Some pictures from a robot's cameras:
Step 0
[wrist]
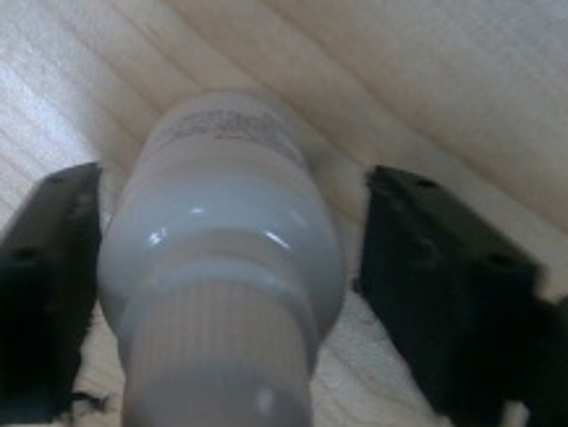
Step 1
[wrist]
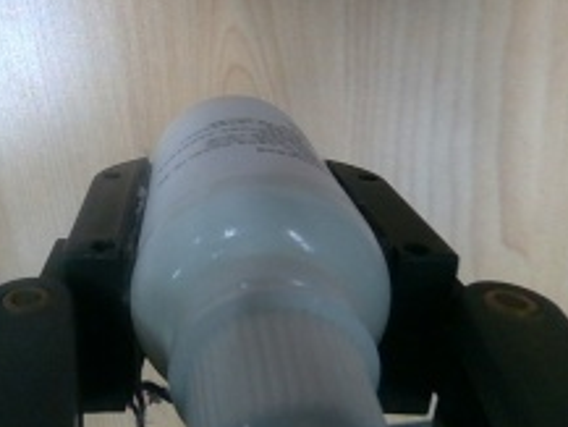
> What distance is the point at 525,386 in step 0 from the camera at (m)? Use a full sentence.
The point at 525,386 in step 0 appears at a camera distance of 0.078 meters.
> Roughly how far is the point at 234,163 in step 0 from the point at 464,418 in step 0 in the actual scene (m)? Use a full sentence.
The vector from the point at 234,163 in step 0 to the point at 464,418 in step 0 has a length of 0.045 meters.
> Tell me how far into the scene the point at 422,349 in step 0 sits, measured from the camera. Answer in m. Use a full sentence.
The distance between the lens and the point at 422,349 in step 0 is 0.084 meters.
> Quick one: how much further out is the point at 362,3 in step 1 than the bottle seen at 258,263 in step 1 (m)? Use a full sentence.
The distance from the camera to the point at 362,3 in step 1 exceeds that to the bottle seen at 258,263 in step 1 by 0.163 meters.
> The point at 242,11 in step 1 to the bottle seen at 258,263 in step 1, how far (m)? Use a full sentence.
In the real scene, the point at 242,11 in step 1 and the bottle seen at 258,263 in step 1 are separated by 0.177 meters, point to point.
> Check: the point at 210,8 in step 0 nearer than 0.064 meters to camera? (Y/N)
N
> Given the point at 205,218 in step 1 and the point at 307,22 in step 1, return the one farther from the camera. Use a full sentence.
Ranking the point at 205,218 in step 1 and the point at 307,22 in step 1 by depth, the farther comes out as the point at 307,22 in step 1.
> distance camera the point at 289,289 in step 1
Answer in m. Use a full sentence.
The point at 289,289 in step 1 has a depth from the camera of 0.066 meters.
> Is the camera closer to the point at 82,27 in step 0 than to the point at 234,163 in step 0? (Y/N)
N
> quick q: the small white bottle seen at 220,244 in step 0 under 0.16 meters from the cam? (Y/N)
Y
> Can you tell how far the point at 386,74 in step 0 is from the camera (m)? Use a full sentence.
The distance from the camera to the point at 386,74 in step 0 is 0.111 meters.
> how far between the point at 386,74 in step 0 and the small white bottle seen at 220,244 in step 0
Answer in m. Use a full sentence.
The point at 386,74 in step 0 and the small white bottle seen at 220,244 in step 0 sit about 0.062 meters from each other.
